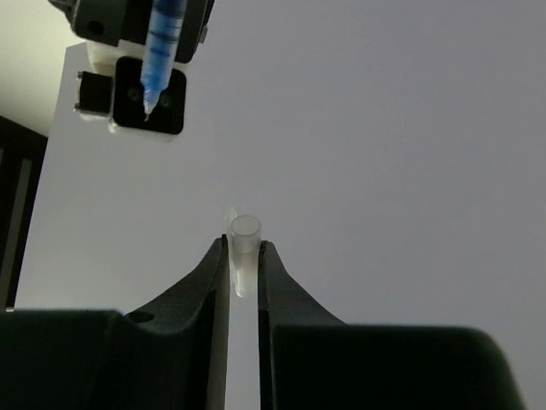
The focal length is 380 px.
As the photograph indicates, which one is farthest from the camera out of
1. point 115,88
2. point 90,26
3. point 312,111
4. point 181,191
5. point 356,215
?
point 181,191

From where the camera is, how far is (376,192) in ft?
2.215

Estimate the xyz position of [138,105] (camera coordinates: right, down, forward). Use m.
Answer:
(-0.078, -0.058, 0.216)

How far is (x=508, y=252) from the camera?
1.892 feet

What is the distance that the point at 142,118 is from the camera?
21.6cm

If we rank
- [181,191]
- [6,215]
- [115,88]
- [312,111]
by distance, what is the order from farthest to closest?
[6,215]
[181,191]
[312,111]
[115,88]

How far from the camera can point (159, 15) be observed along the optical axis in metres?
0.117

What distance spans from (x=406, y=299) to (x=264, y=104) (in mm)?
480

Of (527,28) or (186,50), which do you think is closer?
(186,50)

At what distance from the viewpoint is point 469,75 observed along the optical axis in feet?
2.167

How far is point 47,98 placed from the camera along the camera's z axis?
1520mm

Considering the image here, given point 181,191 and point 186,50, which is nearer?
point 186,50

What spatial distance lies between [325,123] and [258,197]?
0.198 meters

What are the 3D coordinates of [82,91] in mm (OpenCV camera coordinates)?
(-107, -63, 207)

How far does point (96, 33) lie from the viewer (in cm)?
17.0

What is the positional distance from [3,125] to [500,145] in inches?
79.83

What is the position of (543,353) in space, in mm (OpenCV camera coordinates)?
(380, 209, 532)

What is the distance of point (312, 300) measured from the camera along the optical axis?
8.7cm

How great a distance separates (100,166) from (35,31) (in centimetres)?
57.3

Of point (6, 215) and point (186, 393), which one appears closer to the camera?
point (186, 393)

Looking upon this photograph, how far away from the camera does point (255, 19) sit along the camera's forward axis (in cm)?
87.8

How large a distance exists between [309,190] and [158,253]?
36.6cm

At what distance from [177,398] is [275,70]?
82.6 centimetres
